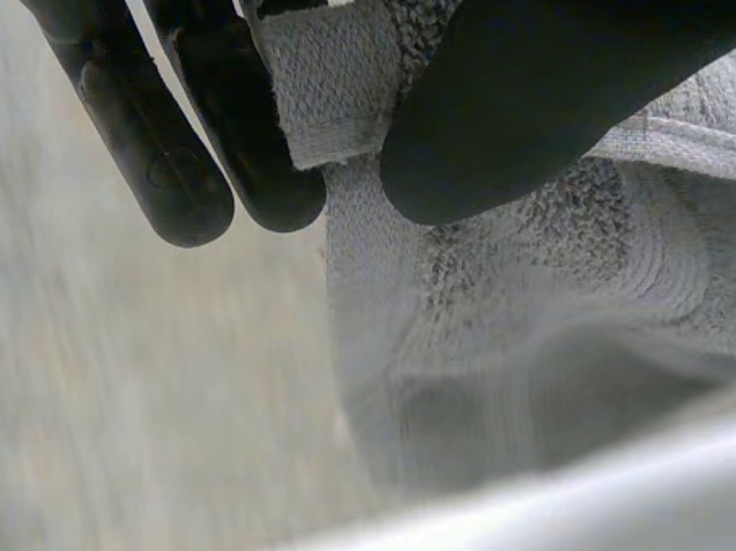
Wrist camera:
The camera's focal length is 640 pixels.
* **pixel x=293, y=403 depth from viewpoint (centimetres):** 56.3
* **pixel x=507, y=509 z distance from camera (centimetres):** 53.5
* **pixel x=33, y=143 depth from viewpoint (centimetres):** 51.3
* **pixel x=293, y=403 to pixel x=613, y=496 dist (centimetres):** 27.2
* **est. distance pixel x=507, y=509 to pixel x=517, y=431 (centimetres):** 7.4
* **foreground pick, pixel x=44, y=69 vs pixel x=517, y=431:** pixel x=44, y=69
* **viewer distance to pixel x=613, y=496 (centimetres):** 51.8
* **pixel x=306, y=288 camera range (centimetres):** 55.2
